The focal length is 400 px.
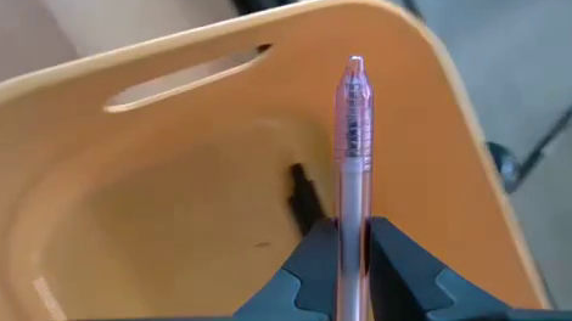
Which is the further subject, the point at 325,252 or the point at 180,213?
the point at 180,213

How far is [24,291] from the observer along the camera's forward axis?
12.9cm

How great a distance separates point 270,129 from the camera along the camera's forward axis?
0.572 feet

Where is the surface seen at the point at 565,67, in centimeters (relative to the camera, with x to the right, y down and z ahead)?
(164.4, -55.1, 219.1)

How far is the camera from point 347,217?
0.343 feet

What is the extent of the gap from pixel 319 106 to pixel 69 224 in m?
0.103

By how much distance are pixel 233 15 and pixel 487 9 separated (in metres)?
2.077

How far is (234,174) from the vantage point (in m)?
0.170

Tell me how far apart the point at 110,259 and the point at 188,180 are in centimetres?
4.0

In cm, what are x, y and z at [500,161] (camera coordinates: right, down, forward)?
(11.4, 0.0, 20.0)

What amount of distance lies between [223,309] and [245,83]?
0.089 m

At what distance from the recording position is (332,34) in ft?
0.406

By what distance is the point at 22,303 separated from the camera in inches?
5.06

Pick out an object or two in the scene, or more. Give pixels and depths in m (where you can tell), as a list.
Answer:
- dark pen [303, 196]: 0.177 m
- clear pinkish pen [354, 142]

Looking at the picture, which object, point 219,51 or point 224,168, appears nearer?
point 219,51

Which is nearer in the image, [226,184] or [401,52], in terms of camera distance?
[401,52]

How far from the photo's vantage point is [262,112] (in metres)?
0.168

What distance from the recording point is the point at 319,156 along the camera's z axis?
180 millimetres
